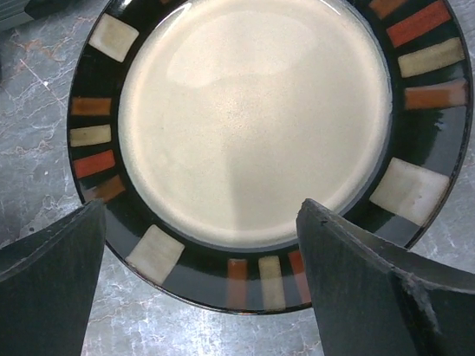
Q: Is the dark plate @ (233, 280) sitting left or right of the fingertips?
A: right
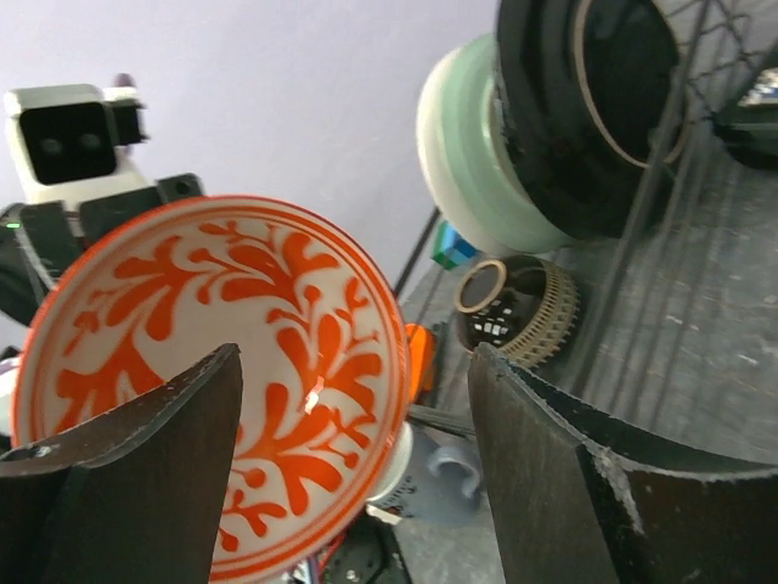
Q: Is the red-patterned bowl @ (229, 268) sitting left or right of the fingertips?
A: left
